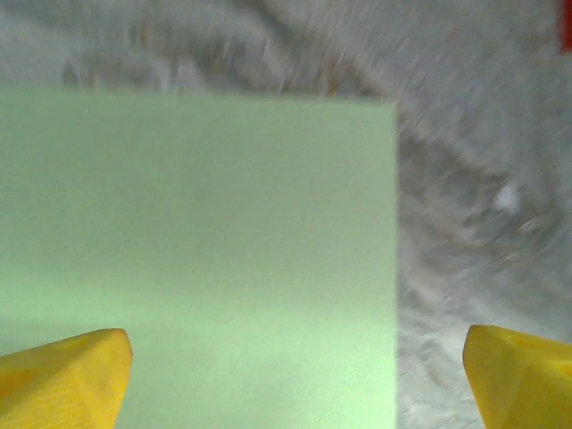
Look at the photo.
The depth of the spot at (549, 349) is 0.074 metres.
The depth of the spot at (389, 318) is 0.179 metres.
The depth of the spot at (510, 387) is 0.075 metres.
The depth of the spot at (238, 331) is 0.145 metres.
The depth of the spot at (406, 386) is 0.189 metres.
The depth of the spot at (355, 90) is 0.156 metres.
